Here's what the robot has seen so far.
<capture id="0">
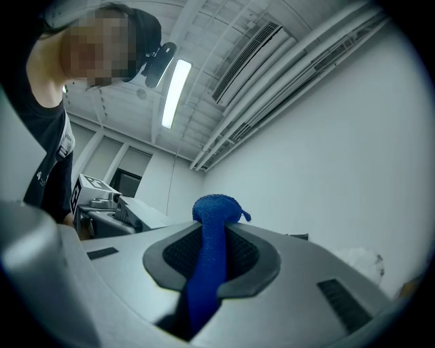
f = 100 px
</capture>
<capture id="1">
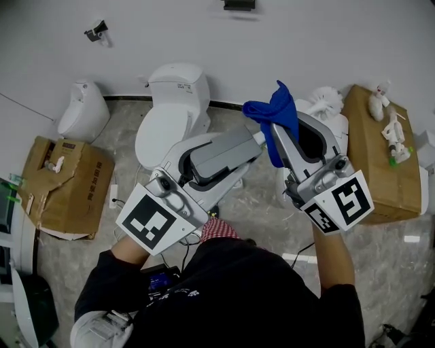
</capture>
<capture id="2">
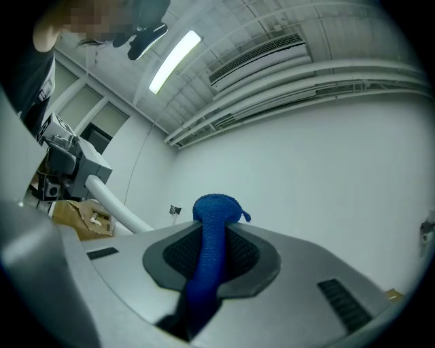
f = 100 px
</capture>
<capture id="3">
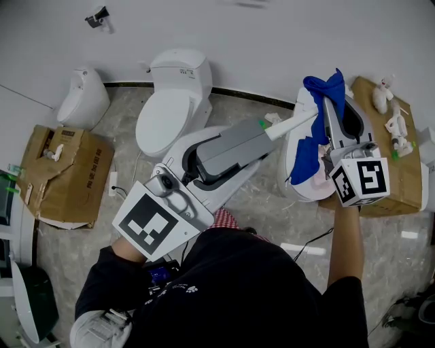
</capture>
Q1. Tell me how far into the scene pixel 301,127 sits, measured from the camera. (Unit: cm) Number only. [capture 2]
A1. 91.2

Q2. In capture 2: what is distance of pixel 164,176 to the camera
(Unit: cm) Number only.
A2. 246.9

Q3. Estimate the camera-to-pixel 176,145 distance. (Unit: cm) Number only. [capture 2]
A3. 270.5

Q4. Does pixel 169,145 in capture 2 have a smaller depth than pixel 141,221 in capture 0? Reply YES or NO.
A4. NO

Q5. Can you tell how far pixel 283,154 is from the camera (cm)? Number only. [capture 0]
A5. 101.5

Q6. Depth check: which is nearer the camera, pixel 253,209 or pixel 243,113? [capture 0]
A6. pixel 253,209

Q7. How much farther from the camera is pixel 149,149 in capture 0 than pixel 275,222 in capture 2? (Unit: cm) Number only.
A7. 175.5

